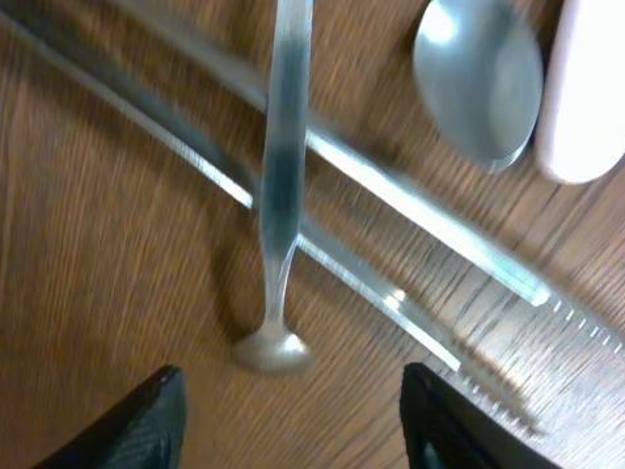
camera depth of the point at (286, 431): 6.8 inches
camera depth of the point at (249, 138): 4.8 inches
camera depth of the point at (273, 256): 4.5 inches
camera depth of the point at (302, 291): 5.6 inches
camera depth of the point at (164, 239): 5.4 inches
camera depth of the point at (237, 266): 5.5 inches
